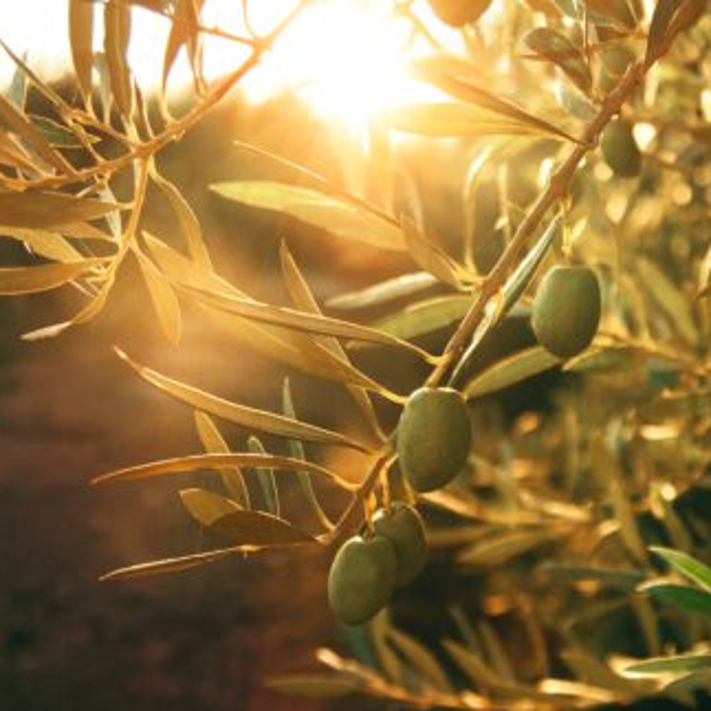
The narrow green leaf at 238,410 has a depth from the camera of 10.3 in.
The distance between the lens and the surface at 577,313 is 10.7 in.
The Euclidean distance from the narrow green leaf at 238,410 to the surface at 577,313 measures 3.0 in.
